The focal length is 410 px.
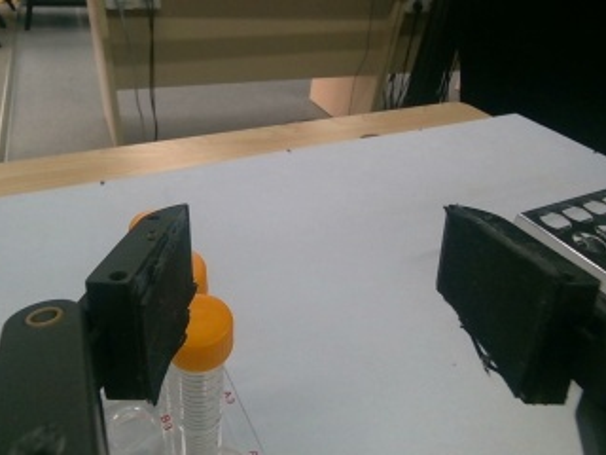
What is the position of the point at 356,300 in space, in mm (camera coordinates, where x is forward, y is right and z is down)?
(299, 38, 52)

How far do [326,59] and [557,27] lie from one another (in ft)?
2.642

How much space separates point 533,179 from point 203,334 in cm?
47.7

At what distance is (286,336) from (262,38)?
1465mm

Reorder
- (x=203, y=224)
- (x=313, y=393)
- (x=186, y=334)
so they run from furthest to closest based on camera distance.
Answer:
(x=203, y=224)
(x=313, y=393)
(x=186, y=334)

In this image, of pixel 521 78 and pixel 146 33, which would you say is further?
pixel 146 33

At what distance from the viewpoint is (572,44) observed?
3.561 feet

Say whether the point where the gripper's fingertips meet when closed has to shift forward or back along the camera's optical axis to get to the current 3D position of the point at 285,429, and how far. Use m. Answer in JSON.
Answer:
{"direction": "forward", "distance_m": 0.106}

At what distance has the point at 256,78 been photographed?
5.220 ft

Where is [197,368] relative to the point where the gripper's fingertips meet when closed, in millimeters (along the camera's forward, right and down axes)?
(6, -33, 39)

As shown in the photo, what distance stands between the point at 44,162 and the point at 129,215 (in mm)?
162

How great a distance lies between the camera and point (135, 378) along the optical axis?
7.1cm

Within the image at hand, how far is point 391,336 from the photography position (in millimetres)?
278

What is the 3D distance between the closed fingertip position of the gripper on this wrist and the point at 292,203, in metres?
0.273

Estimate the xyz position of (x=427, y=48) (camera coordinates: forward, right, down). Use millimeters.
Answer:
(1466, 431, -626)

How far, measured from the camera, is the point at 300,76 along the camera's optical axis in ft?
5.460

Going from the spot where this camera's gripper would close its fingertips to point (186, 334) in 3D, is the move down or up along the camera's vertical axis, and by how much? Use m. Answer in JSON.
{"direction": "down", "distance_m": 0.026}

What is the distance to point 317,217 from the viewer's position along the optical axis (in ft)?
1.224

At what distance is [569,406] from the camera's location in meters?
0.256

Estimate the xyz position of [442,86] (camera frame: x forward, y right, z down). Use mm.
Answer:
(1539, 507, -517)

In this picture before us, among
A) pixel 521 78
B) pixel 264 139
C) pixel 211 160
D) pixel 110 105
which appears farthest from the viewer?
pixel 110 105

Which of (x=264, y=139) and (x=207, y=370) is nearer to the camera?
(x=207, y=370)

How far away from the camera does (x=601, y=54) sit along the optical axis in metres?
1.029

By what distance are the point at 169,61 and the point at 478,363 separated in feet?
4.753

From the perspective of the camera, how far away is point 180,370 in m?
0.121

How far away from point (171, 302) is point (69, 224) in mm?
286
